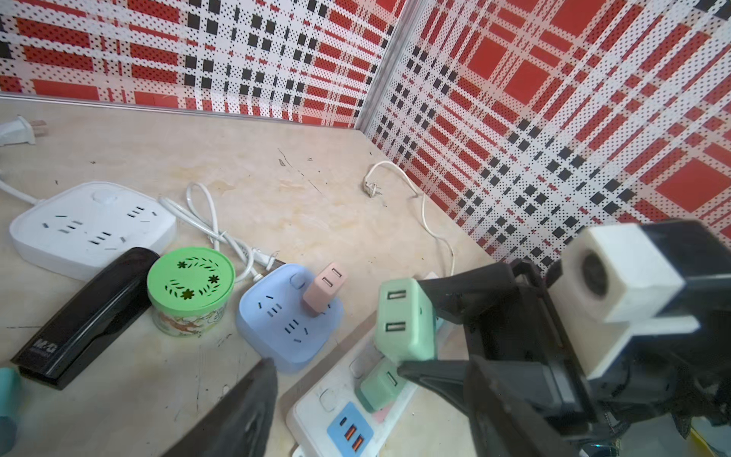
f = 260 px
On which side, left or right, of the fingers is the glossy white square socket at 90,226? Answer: left
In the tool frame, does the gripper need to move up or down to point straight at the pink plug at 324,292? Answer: down
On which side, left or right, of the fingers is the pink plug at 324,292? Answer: left
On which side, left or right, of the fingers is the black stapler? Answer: left
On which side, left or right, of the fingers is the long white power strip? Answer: left
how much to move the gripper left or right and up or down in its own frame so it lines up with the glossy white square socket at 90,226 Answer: left by 269 mm, down by 23 mm
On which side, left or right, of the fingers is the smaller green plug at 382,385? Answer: right
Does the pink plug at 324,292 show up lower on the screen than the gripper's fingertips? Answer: no
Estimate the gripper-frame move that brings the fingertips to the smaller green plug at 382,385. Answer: right by 11 mm, down by 132 mm, forward by 82 mm
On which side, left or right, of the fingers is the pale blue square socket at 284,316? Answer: left
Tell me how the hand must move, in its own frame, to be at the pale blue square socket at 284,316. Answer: left by 90 mm, down by 117 mm, forward by 145 mm
